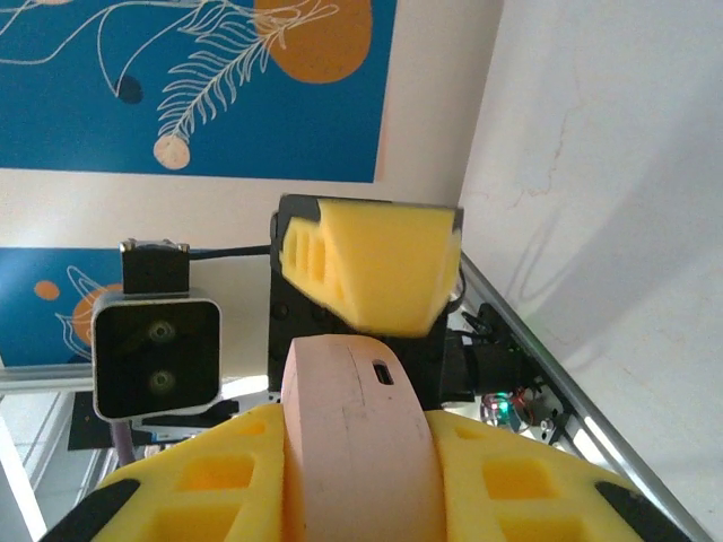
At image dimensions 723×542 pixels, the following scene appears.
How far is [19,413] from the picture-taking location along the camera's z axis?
3.236m

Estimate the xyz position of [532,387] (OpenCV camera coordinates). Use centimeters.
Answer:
(19.8, 13.4, 50.5)

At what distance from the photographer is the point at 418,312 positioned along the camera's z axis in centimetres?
9.9

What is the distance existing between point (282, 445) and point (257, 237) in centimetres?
67.8

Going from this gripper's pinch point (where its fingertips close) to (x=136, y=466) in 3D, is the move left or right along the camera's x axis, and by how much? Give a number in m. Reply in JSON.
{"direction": "left", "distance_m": 0.035}

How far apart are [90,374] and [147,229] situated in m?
0.301

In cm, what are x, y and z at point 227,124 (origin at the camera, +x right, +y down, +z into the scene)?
(-18.9, -21.0, 63.6)

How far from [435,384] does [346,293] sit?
7.4cm

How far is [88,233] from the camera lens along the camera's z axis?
2.218 feet

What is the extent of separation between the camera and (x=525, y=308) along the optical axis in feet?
1.740

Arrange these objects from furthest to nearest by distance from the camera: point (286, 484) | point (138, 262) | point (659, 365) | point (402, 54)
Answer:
point (402, 54)
point (659, 365)
point (138, 262)
point (286, 484)

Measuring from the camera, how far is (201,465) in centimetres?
7.1

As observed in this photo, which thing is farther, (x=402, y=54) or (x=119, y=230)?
(x=119, y=230)

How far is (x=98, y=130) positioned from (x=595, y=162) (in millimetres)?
622

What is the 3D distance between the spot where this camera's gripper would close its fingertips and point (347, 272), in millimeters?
34

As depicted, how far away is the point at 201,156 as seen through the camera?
0.652 meters

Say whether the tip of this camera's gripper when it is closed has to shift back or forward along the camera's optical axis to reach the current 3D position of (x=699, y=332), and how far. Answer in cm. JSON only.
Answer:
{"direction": "forward", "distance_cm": 22.7}

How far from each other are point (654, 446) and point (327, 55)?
0.586 metres

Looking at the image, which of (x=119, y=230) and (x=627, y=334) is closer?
(x=627, y=334)

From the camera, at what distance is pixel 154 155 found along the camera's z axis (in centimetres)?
63.8

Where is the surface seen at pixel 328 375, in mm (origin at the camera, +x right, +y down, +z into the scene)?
(-6, 20, 85)

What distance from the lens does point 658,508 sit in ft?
0.185

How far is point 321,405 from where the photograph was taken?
0.252 feet

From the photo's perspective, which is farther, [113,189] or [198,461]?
[113,189]

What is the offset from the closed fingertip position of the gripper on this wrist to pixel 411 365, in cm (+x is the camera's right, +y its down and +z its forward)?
(1.7, 0.0, 6.3)

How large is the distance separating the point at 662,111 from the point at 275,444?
0.407 m

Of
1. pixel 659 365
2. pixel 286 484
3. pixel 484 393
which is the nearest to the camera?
pixel 286 484
